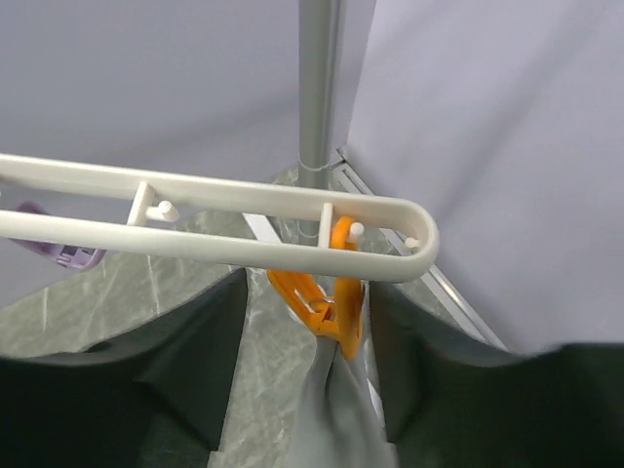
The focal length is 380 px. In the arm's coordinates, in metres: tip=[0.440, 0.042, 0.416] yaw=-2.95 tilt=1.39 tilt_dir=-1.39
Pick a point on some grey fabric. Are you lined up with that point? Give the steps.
Grey fabric: at (334, 380)
Spot straight below the gripper: (305, 279)
Error right in the image ≈ 0.013 m
Error up in the image ≈ -0.034 m
Image right, in the arm's axes = (cos(yaw), sin(yaw)) = (cos(-2.95), sin(-2.95)) = (-0.982, -0.190)
Image up, in the arm's axes = (-sin(yaw), cos(yaw)) = (0.190, -0.982)
Move = error right × image right + error up × image up = 0.013 × (-0.982, -0.190) + (-0.034) × (0.190, -0.982) = (-0.019, 0.031) m
New position = tip + move = (0.440, 0.042) + (-0.019, 0.031) = (0.421, 0.073) m
Length of the move = √((-0.019)² + 0.031²) = 0.036 m
Lined up (within 0.02 m)? 0.036 ≥ 0.02, so no
